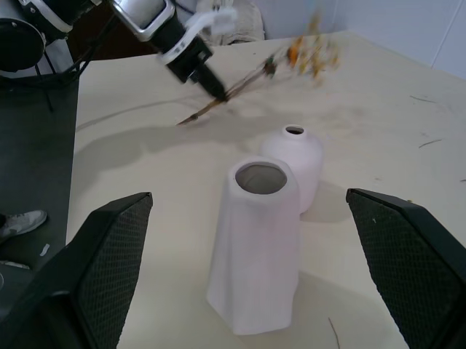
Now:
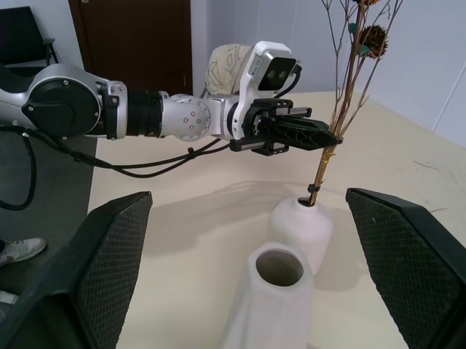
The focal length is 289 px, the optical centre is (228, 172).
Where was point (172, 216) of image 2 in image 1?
[159, 162]
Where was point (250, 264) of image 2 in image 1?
[229, 177]
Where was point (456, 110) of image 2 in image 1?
[457, 40]
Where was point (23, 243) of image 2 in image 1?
[24, 216]
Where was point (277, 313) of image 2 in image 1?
[262, 226]
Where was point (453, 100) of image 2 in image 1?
[455, 29]
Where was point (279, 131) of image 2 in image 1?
moved
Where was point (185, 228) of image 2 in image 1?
[173, 173]
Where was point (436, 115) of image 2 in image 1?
[435, 49]
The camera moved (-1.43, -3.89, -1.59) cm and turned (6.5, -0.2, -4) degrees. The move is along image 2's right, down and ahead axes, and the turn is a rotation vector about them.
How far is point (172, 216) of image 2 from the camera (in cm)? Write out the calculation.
Same point in image 1: (159, 162)
Lens distortion: small
Corrected for the turn = (159, 162) rotated by (-6.5, 0.2, 4) degrees = (160, 190)
Parallax in y = 190 − 216 = -26 px
Pixels from centre = 190 − 172 = 18 px
Depth = (focal length × move down − pixels from centre × move ahead) ÷ parallax = (289 × (-3.89) − 18 × (-1.59)) ÷ (-26) = (-1124.21 − (-28.62)) ÷ (-26) = -1095.59 ÷ (-26) = 42.1 cm
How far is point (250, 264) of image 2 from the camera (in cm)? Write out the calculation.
Same point in image 1: (229, 177)
Lens distortion: small
Corrected for the turn = (229, 177) rotated by (-6.5, 0.2, 4) degrees = (229, 210)
Parallax in y = 210 − 264 = -54 px
Pixels from centre = 210 − 172 = 38 px
Depth = (focal length × move down − pixels from centre × move ahead) ÷ parallax = (289 × (-3.89) − 38 × (-1.59)) ÷ (-54) = (-1124.21 − (-60.42)) ÷ (-54) = -1063.79 ÷ (-54) = 19.7 cm
